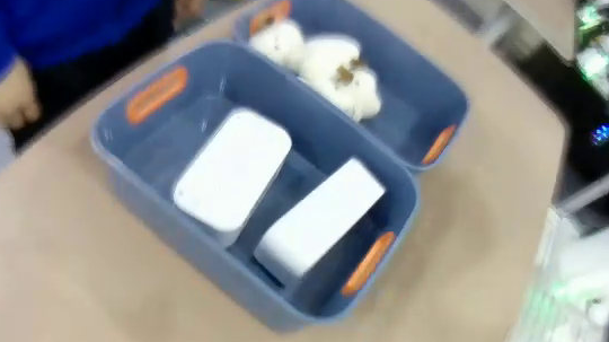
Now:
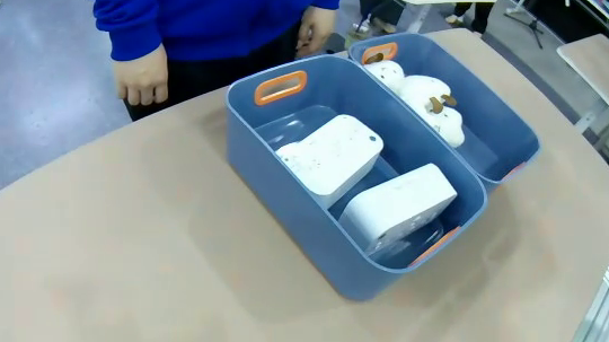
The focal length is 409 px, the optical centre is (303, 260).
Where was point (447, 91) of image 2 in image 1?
[355, 54]
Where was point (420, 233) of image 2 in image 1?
[350, 235]
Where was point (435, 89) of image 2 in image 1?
[342, 54]
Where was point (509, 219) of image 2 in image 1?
[439, 187]
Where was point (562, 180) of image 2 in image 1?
[489, 124]
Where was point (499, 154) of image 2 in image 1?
[419, 111]
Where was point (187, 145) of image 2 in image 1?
[66, 185]
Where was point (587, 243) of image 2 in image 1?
[522, 192]
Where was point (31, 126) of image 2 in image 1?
out of view
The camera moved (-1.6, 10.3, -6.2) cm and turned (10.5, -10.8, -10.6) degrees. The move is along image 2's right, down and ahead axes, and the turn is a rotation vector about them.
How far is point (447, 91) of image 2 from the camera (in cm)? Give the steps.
In image 1: (355, 54)
Lens distortion: too large to triangulate
Depth: about 54.5 cm
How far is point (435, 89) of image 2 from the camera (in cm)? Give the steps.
In image 1: (342, 54)
Lens distortion: too large to triangulate
Depth: about 53.2 cm
